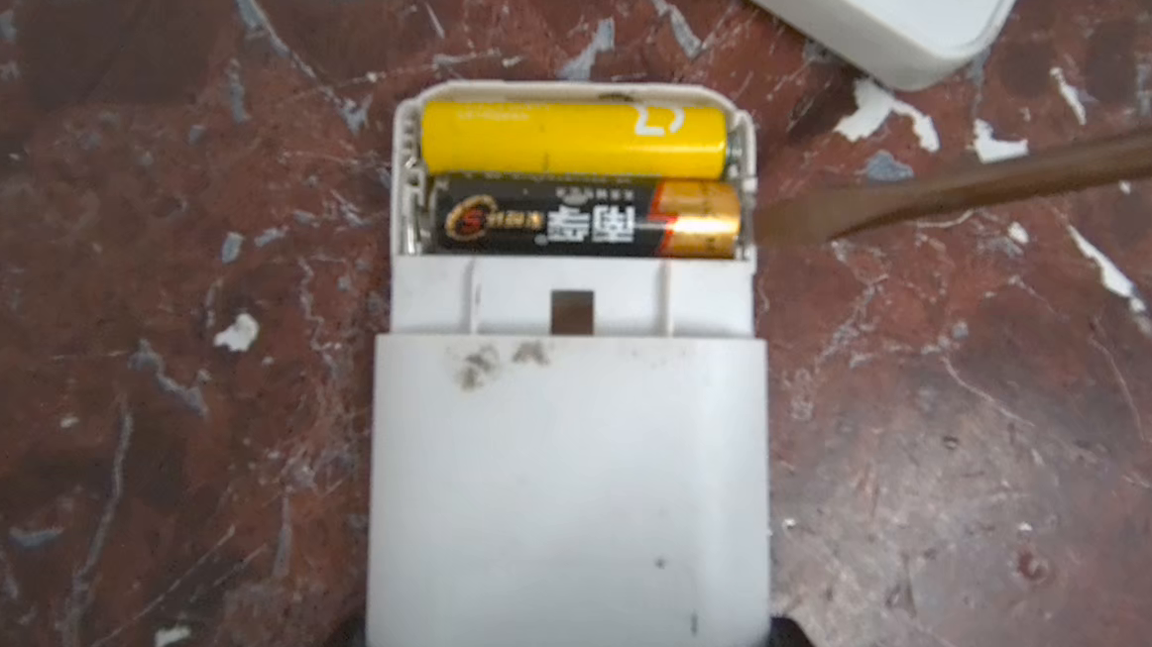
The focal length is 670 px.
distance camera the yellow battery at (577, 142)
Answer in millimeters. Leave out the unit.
93

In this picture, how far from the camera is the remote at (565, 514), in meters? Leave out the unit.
0.084

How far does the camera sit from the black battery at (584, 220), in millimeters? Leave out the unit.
92

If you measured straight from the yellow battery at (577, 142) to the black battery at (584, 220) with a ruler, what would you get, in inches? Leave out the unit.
0.4

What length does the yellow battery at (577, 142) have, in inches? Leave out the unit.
1.7

